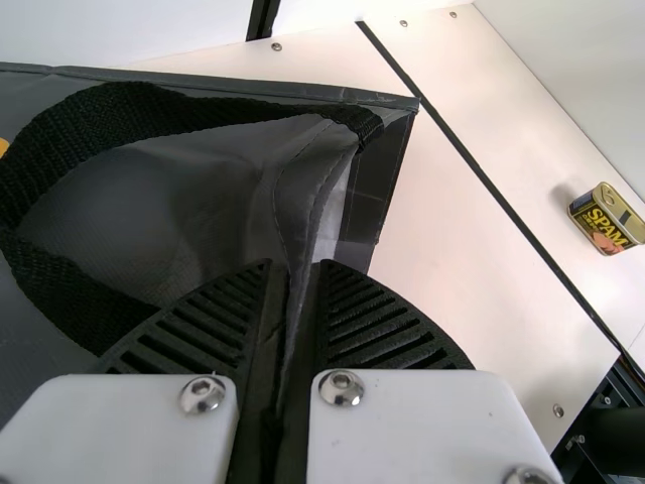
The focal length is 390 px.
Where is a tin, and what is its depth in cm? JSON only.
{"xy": [606, 219], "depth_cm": 54.4}
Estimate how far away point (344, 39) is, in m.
0.573
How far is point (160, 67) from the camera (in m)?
0.441
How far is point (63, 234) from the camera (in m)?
0.288
